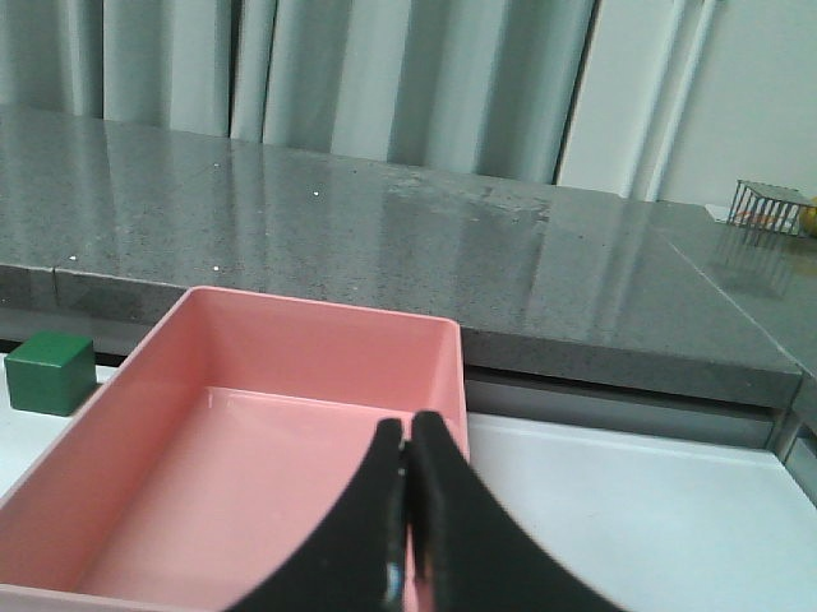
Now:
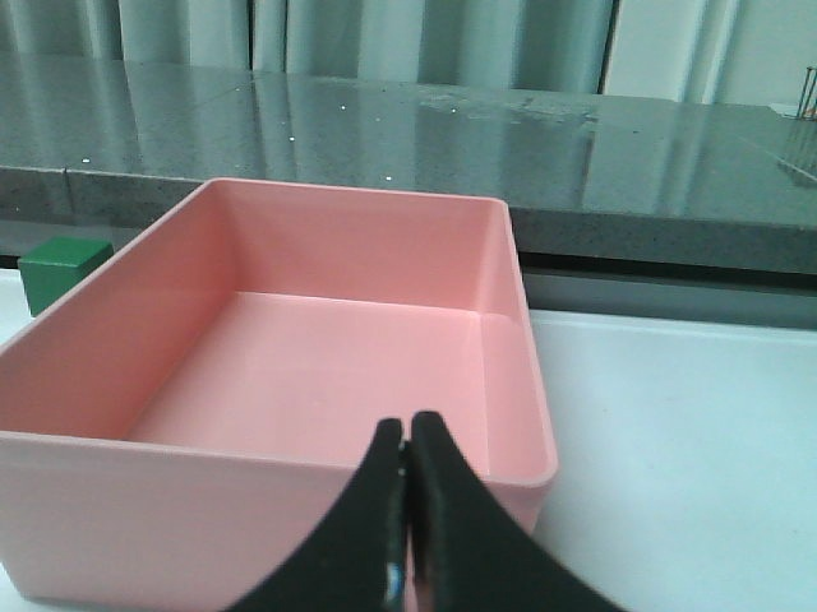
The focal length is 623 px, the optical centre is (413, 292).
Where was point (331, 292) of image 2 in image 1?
[296, 392]
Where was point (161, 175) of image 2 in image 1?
[145, 278]
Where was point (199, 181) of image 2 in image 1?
[181, 287]
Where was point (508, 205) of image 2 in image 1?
[460, 326]
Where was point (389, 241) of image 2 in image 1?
[353, 352]
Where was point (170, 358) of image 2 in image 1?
[145, 466]
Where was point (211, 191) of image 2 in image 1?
[192, 299]
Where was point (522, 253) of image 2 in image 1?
[472, 366]
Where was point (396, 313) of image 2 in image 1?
[355, 415]
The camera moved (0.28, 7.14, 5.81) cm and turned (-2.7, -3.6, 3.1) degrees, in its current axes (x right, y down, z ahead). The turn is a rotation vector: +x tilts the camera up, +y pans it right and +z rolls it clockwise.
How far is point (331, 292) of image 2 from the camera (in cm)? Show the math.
Same point in image 1: (296, 392)
Lens distortion: small
Corrected for the turn = (296, 392) rotated by (2.7, 3.6, -3.1) degrees = (341, 366)
Parallax in y = 366 - 292 = 74 px
Pixels from centre = 366 - 292 = 74 px
Depth = (focal length × move down - pixels from centre × move ahead) / parallax = (623 × 7.14 - 74 × 5.81) / 74 = (4448.22 - 429.94) / 74 = 4018.28 / 74 = 54.3 cm
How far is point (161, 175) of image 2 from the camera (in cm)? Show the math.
Same point in image 1: (145, 278)
Lens distortion: small
Corrected for the turn = (145, 278) rotated by (2.7, 3.6, -3.1) degrees = (189, 262)
Parallax in y = 262 - 175 = 87 px
Pixels from centre = 262 - 292 = -30 px
Depth = (focal length × move down - pixels from centre × move ahead) / parallax = (623 × 7.14 - (-30) × 5.81) / 87 = (4448.22 - (-174.3)) / 87 = 4622.52 / 87 = 53.1 cm
